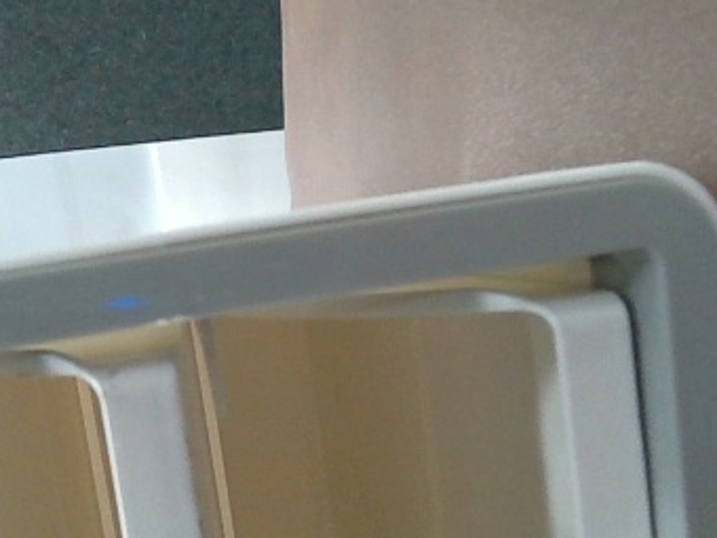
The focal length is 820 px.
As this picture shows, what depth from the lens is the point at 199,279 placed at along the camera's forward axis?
0.362 feet

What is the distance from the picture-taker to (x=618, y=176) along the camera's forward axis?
127 millimetres

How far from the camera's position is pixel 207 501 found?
12.0 cm

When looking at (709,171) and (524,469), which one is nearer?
(709,171)

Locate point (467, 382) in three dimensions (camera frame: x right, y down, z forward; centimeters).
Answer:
(2.4, 2.6, 18.6)

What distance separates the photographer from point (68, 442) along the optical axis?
20.2 cm

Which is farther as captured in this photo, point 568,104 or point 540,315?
point 568,104

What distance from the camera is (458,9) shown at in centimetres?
25.1

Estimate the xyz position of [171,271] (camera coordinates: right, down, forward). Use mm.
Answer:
(-25, 0, 109)

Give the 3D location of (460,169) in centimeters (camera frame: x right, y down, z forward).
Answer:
(3.1, -3.0, 26.1)

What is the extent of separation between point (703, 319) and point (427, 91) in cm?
17.1

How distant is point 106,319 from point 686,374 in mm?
87

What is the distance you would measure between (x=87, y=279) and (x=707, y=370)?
93 mm

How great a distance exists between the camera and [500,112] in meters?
0.23

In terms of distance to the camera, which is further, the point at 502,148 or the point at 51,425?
the point at 502,148

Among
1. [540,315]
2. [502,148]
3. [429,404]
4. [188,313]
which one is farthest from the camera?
[502,148]

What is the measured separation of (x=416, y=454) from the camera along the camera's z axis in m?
0.21

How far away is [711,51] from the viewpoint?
14.6 centimetres

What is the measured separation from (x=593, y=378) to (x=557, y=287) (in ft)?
0.05

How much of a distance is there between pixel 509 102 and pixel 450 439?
9.0cm

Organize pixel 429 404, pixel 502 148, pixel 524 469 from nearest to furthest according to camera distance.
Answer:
pixel 524 469 < pixel 429 404 < pixel 502 148

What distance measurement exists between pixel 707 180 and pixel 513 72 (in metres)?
0.08

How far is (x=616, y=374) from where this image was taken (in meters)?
0.13
